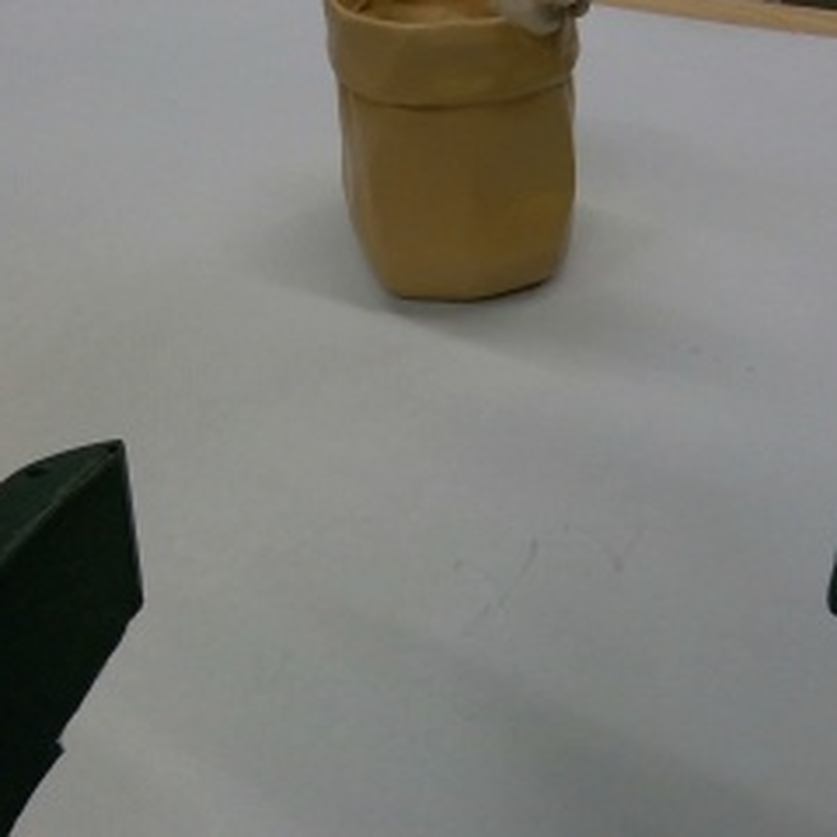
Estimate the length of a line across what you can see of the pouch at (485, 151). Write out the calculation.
Physical size ≈ 6.2 cm
Edges: (343, 151), (573, 151)
Apparent size = 573 - 343 = 230 px
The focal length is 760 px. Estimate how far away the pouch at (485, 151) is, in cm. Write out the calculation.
Distance from the camera = focal length · physical size / apparent size = 760 · 6.2 / 230 = 20.5 cm
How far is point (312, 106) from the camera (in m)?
0.323
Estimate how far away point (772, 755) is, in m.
0.133
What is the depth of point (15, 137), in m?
0.320
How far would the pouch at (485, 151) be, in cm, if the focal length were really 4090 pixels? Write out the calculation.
Distance from the camera = focal length · physical size / apparent size = 4090 · 6.2 / 230 = 110.3 cm
